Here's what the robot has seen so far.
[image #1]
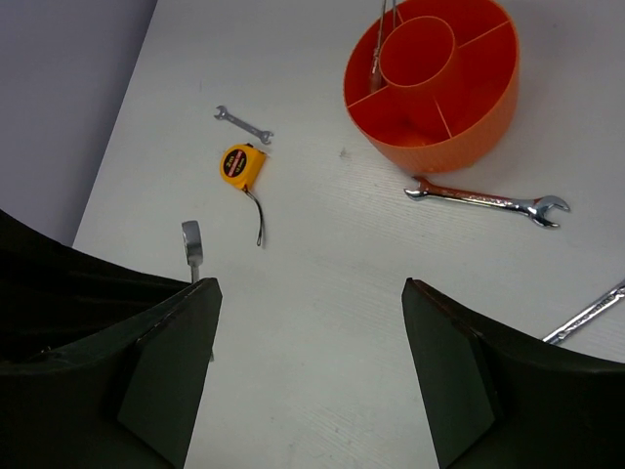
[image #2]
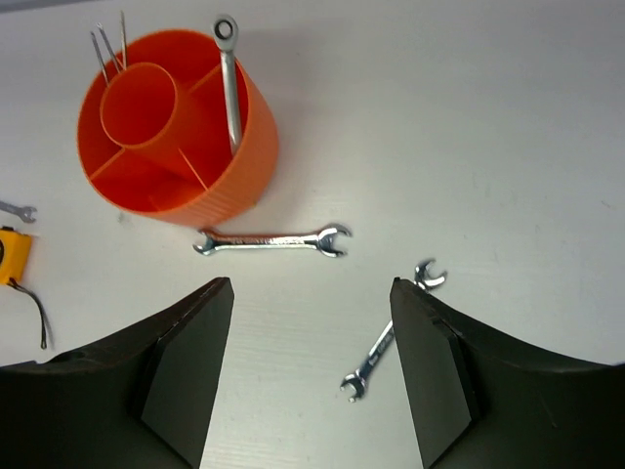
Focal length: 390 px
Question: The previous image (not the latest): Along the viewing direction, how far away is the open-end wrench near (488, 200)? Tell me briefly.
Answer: 0.369 m or so.

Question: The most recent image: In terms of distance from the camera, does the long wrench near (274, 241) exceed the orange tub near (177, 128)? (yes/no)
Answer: yes

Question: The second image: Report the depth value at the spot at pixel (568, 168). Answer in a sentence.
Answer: The spot at pixel (568, 168) sits about 0.308 m away.

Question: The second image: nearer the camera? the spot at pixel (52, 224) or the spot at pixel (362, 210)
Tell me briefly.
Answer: The spot at pixel (362, 210), by the look of it.

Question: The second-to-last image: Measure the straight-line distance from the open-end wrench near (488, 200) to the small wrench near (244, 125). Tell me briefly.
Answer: About 0.337 m apart.

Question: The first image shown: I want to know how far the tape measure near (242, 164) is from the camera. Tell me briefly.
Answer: Depth: 0.504 m.

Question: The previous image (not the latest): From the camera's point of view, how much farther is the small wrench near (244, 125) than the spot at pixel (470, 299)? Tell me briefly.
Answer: Estimated 0.179 m.

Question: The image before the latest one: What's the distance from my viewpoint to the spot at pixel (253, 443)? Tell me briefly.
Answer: 0.443 m or so.

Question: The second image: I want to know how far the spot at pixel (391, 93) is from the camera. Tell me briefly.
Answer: 0.350 m.

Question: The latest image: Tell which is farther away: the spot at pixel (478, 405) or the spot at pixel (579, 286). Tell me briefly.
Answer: The spot at pixel (579, 286), I'd say.

